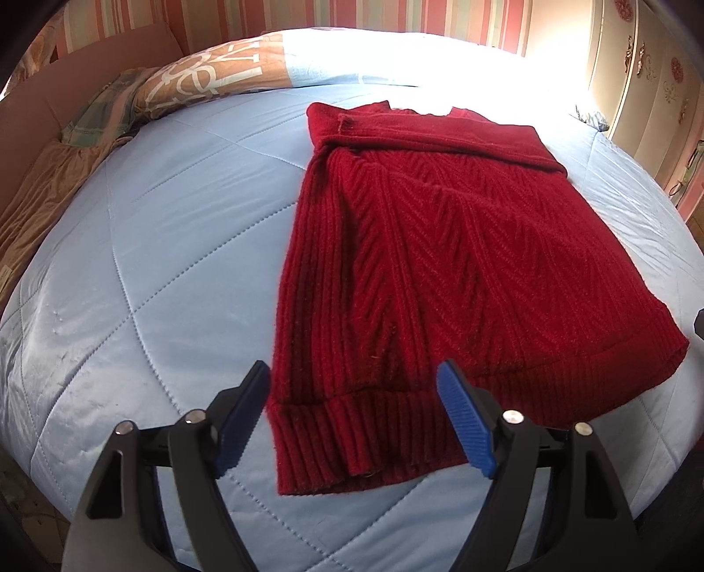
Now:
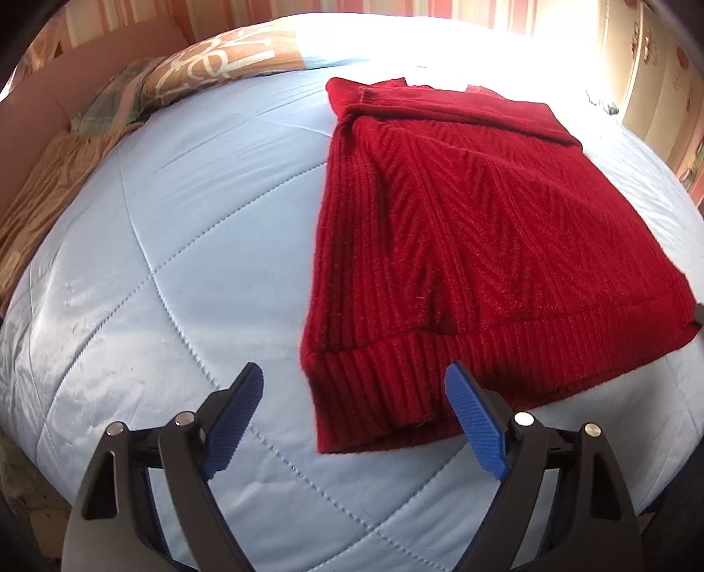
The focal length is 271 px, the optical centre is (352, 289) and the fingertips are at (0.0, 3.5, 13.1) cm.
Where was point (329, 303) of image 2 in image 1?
[291, 359]
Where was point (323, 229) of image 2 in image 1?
[286, 283]
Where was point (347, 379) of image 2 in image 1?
[307, 430]
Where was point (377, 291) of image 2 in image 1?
[333, 349]
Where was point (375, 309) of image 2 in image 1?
[331, 367]
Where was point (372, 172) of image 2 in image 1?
[339, 217]
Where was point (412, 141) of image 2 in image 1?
[384, 179]
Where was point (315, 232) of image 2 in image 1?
[279, 286]
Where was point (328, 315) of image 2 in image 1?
[290, 370]
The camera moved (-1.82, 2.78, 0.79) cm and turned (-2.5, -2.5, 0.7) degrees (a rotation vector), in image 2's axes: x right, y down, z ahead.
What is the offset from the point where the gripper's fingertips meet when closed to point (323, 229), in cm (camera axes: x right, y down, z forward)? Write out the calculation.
Same point in image 1: (286, 283)
Lens distortion: small
Without the rotation = (286, 283) rotated by (2.5, 2.5, -0.7) degrees = (298, 272)
Shift in y = 272 − 229 = 43 px
Pixels from centre = 272 − 289 = -17 px
Depth = (focal length × move down − pixels from centre × move ahead) ÷ shift = (271 × 2.78 − (-17) × 0.79) ÷ 43 = (753.38 − (-13.43)) ÷ 43 = 766.81 ÷ 43 = 17.8 cm
Right of the camera = (x − centre x) × depth ÷ focal length = (323 − 352) × 17.8 ÷ 271 = -1.9 cm
Down from the camera = (y − centre y) × depth ÷ focal length = (229 − 289) × 17.8 ÷ 271 = -3.9 cm
Offset = (right, down, depth) − fingertips = (-1.9, -3.9, 17.8) − (0.0, 3.5, 13.1) = (-1.9, -7.4, 4.7) cm
Would closing now pinch that exact spot? no
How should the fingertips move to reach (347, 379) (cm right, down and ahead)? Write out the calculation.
Same point in image 1: (307, 430)
Lens distortion: too large to triangulate
Depth by eye ≈ 12.2 cm
Right of the camera ≈ -0.2 cm
Down from the camera ≈ 4.2 cm
Offset = (right, down, depth) − fingertips = (-0.2, 4.2, 12.2) − (0.0, 3.5, 13.1) = (-0.2, 0.7, -0.9) cm
Would closing now pinch that exact spot? yes
